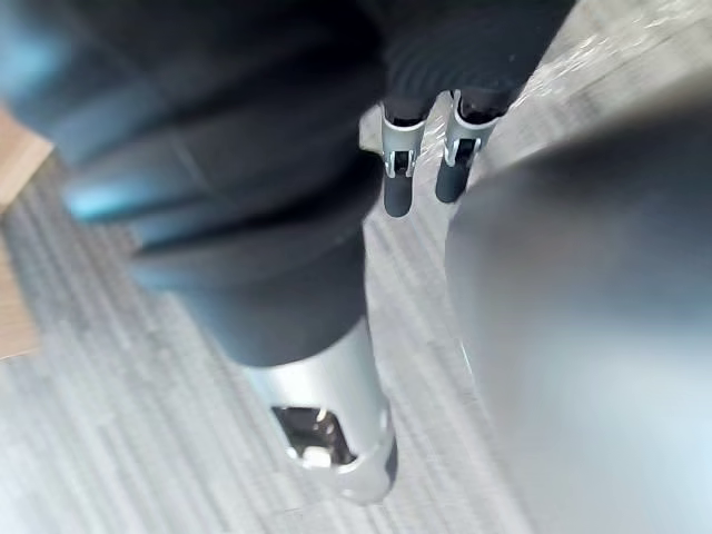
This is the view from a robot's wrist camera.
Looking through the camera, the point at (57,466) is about 46.2 inches away.
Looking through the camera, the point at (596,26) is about 18.4 inches away.
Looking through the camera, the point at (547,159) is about 3.8 inches away.
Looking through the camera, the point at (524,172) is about 3.9 inches away.
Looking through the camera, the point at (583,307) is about 2.5 inches away.
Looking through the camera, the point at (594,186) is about 2.8 inches away.
